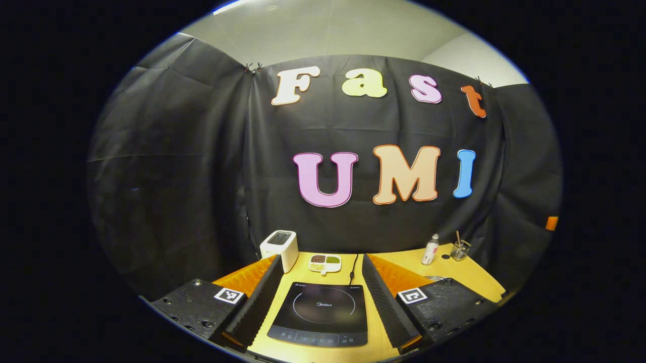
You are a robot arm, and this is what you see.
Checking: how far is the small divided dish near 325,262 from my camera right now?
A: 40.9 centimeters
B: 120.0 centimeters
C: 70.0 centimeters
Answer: C: 70.0 centimeters
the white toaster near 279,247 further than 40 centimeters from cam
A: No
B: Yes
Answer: B: Yes
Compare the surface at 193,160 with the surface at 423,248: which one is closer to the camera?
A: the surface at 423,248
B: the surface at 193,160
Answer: B: the surface at 193,160
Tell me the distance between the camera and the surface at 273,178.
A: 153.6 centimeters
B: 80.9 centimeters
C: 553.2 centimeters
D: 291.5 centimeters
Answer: B: 80.9 centimeters
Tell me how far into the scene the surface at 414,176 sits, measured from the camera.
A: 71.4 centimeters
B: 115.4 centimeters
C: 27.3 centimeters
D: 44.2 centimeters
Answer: A: 71.4 centimeters
